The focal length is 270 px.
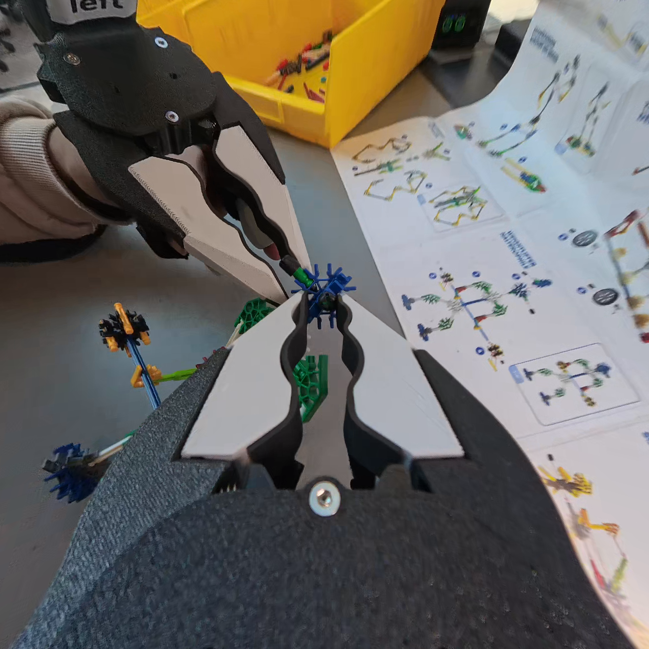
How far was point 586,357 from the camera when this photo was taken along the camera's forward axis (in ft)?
0.677

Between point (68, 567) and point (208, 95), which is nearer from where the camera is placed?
point (68, 567)

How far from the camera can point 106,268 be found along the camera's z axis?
28.9 cm

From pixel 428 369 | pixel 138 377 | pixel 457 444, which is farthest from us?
pixel 138 377

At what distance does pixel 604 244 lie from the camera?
233 mm

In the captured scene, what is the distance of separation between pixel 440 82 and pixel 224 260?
450 millimetres

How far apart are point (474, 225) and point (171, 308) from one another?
0.306m

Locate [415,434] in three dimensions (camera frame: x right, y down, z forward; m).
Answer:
(0.023, 0.027, 0.068)

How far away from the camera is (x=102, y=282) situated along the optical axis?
281mm

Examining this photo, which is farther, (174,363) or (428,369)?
(174,363)

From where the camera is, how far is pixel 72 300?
27.3cm

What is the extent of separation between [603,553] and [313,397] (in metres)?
0.191

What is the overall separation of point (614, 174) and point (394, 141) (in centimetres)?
21.4

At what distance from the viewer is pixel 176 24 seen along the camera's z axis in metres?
0.338

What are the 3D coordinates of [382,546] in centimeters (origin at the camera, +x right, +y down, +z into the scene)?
(1.0, 3.7, 4.6)

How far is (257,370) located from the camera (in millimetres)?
87

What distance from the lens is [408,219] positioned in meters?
0.282

